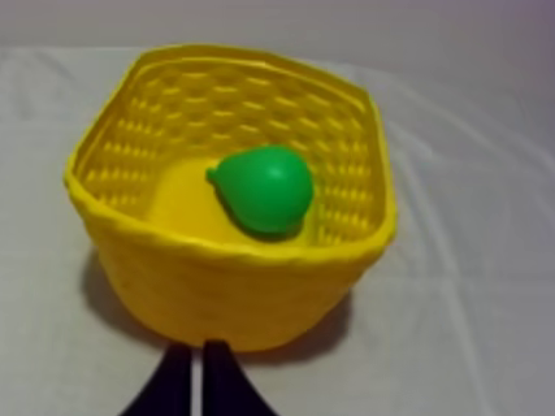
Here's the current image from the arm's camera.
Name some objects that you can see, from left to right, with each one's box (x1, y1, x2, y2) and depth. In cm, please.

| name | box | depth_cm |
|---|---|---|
| yellow basket | [65, 46, 396, 351] | 23.6 |
| green balloon-shaped toy | [207, 146, 313, 237] | 35.5 |

